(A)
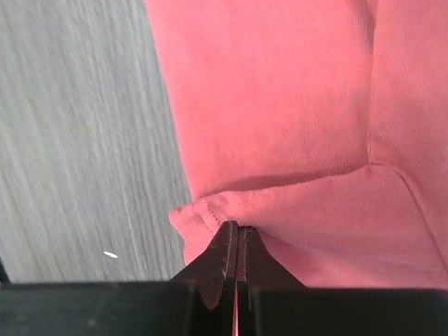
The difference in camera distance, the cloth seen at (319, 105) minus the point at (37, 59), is -0.048 meters.
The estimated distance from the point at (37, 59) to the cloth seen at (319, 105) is 0.139 meters.
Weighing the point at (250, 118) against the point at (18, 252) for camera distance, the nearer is the point at (250, 118).
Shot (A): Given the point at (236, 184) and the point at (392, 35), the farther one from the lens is the point at (236, 184).
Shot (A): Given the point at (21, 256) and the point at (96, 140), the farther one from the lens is the point at (21, 256).
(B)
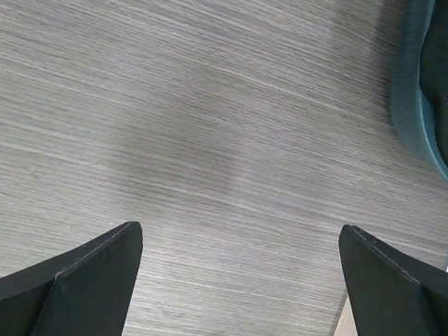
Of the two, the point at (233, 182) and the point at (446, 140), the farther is the point at (233, 182).
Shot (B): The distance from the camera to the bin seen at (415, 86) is 0.204 meters.
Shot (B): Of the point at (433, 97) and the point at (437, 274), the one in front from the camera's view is the point at (437, 274).
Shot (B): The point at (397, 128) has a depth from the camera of 0.260 meters.
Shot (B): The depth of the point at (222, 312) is 0.272 meters.
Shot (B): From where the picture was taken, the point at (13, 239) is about 0.243 meters away.
